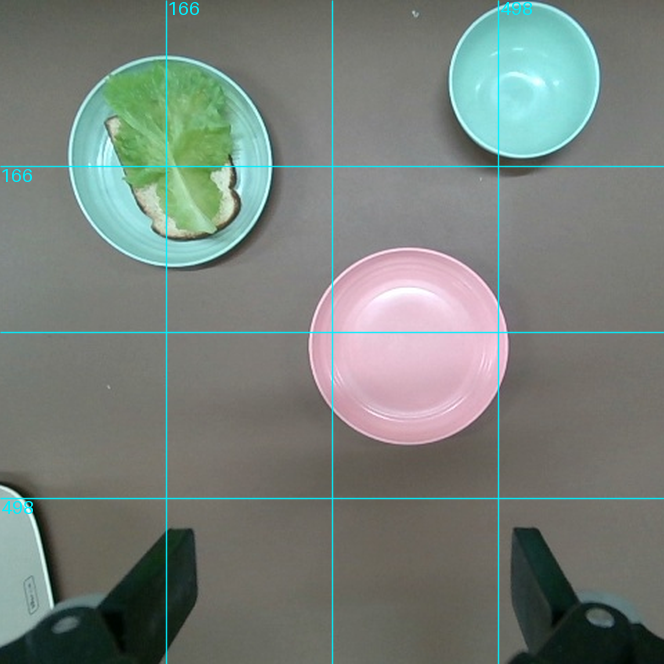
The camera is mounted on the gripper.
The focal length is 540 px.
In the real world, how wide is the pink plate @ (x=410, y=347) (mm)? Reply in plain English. The real width of the pink plate @ (x=410, y=347) is roughly 196 mm.
